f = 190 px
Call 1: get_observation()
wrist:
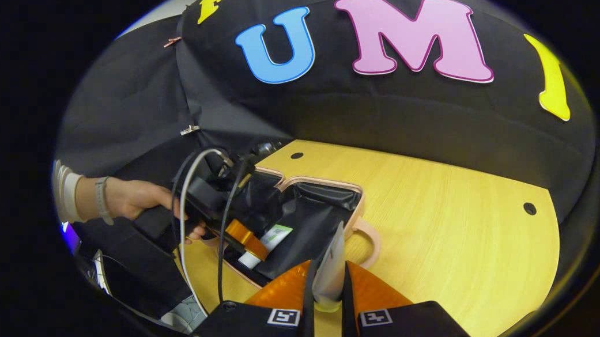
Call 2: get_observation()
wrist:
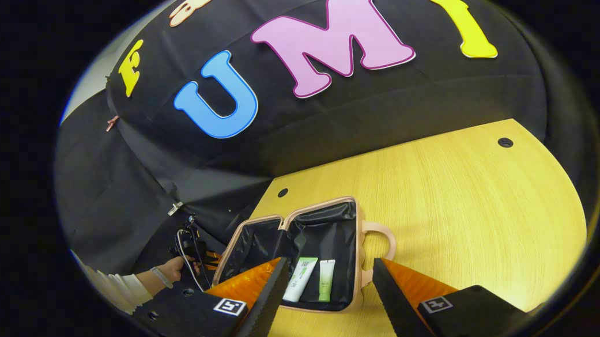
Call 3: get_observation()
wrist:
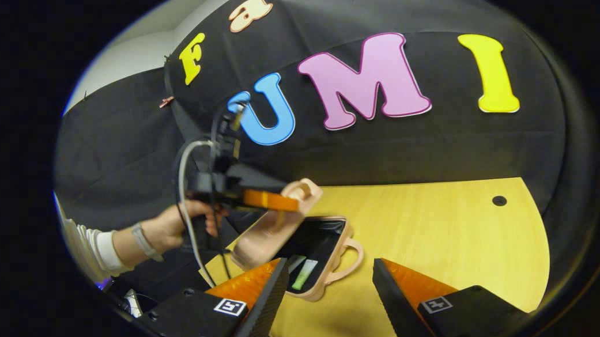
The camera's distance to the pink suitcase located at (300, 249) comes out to 56 cm.
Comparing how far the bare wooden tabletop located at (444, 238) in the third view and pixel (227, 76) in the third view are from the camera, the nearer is the bare wooden tabletop located at (444, 238) in the third view.
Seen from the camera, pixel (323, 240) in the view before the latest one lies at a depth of 45 cm.
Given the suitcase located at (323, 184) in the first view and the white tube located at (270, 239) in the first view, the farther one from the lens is the suitcase.
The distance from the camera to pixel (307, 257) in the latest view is 52 cm.
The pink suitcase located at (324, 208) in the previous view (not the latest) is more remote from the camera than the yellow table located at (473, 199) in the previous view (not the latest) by 21 cm.
